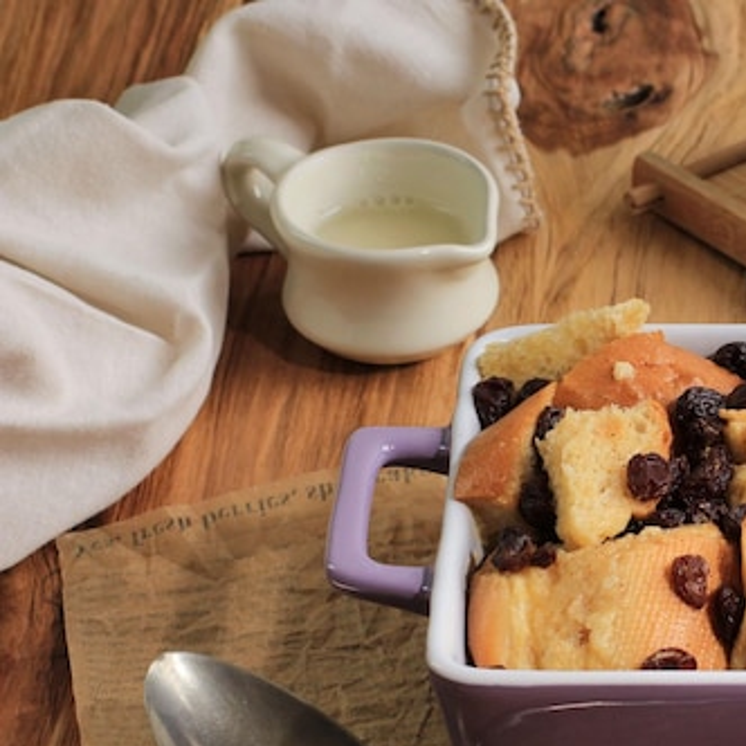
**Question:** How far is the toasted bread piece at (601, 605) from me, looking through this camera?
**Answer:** Approximately 658mm

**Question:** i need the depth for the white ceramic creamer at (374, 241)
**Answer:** Approximately 845mm

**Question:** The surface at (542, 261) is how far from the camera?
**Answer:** Approximately 884mm

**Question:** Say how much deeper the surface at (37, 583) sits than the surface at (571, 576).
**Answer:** Approximately 104mm

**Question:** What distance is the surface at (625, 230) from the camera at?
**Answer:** Approximately 894mm

